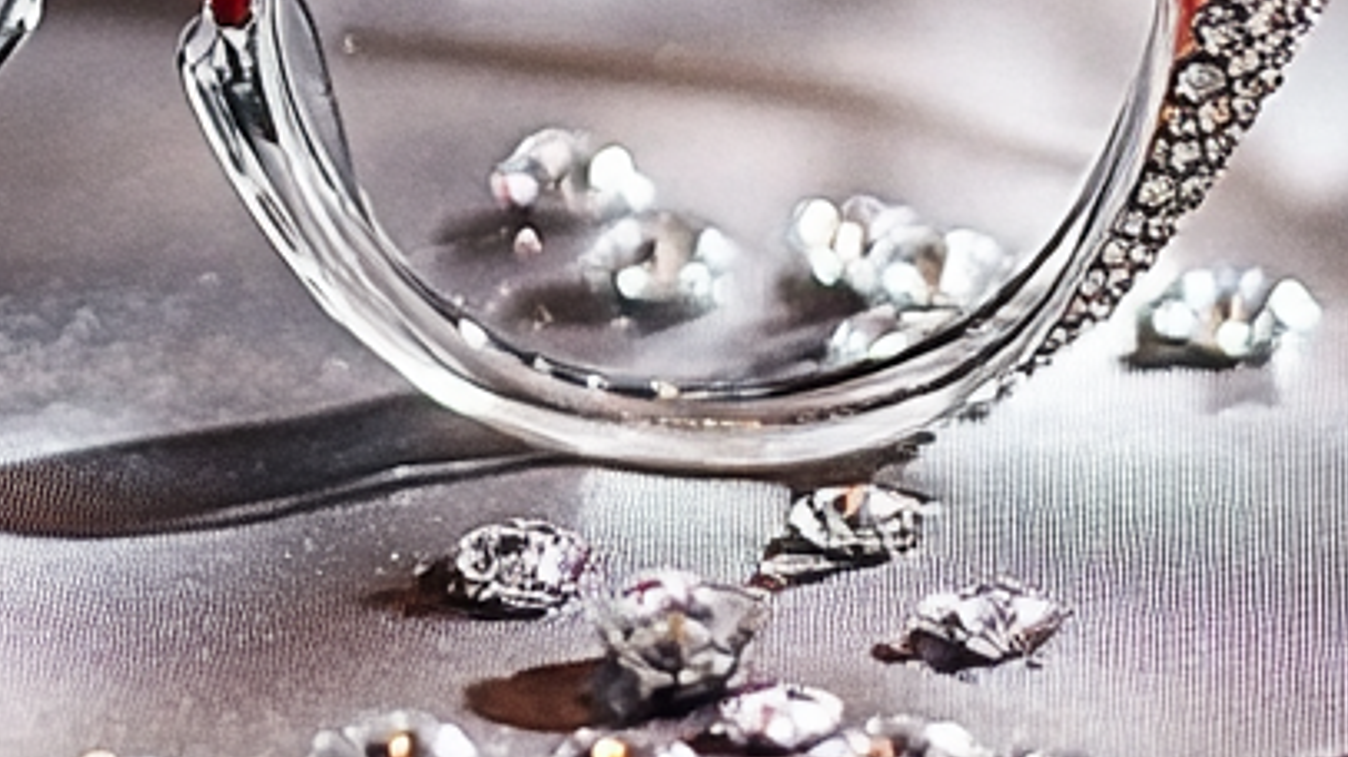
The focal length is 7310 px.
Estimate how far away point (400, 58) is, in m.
0.425
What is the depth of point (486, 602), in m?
0.395
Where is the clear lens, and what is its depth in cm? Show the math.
Pixel: (722, 84)
Edges: (273, 91), (1150, 68)
Size in the image = sqrt((1150 - 273)^2 + (91 - 68)^2) = 877 px
True size ≈ 5.2 cm
Distance from the camera = focal length * true size / size in the image = 7310 * 5.2 / 877 = 43.3 cm
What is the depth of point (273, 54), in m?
0.417
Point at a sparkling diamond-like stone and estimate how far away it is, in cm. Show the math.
Pixel: (1220, 320)
Edges: (1130, 333), (1316, 303)
Size in the image = sqrt((1316 - 1130)^2 + (333 - 303)^2) = 188 px
True size ≈ 1.1 cm
Distance from the camera = focal length * true size / size in the image = 7310 * 1.1 / 188 = 42.8 cm
